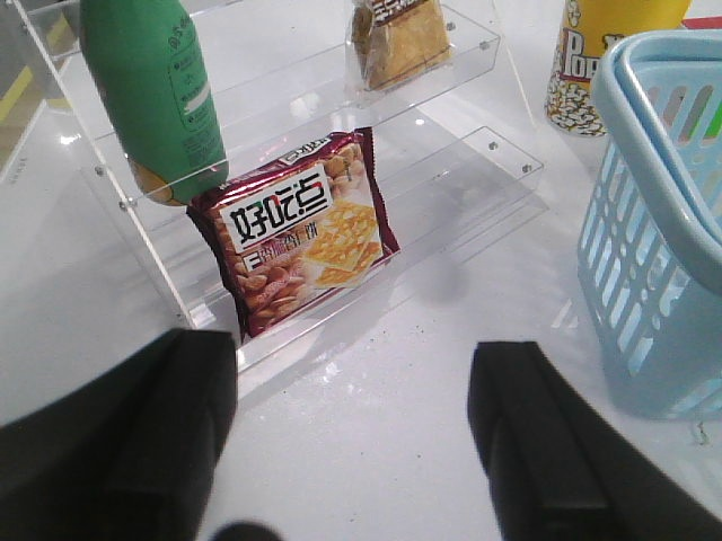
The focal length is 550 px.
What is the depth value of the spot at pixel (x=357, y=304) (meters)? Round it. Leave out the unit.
0.46
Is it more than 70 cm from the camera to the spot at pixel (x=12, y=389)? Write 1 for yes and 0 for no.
0
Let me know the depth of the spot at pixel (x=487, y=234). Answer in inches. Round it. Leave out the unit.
20
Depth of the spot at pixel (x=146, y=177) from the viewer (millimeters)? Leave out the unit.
372
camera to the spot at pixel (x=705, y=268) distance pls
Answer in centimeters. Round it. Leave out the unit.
25
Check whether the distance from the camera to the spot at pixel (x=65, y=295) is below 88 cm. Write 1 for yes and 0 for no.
1
